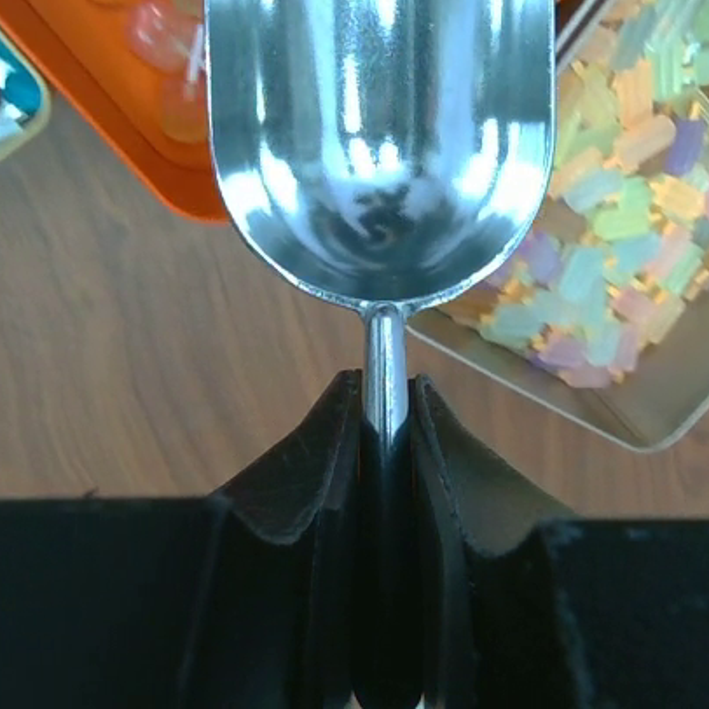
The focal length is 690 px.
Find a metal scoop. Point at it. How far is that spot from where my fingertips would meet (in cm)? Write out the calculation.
Where the fingertips would meet: pixel (386, 383), depth ≈ 14.9 cm
Metal scoop: pixel (381, 0), depth ≈ 11.0 cm
Ahead = object depth - fingertip depth = 11.0 - 14.9 = -3.9 cm
Right of the fingertips ≈ 0.0 cm
Down from the fingertips ≈ -6.6 cm
Total distance = √(ahead² + right² + down²) = √((-3.9)² + 0.0² + (-6.6)²) = 7.7 cm
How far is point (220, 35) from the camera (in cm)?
11.2
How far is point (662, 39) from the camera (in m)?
0.281
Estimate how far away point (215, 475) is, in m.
0.337
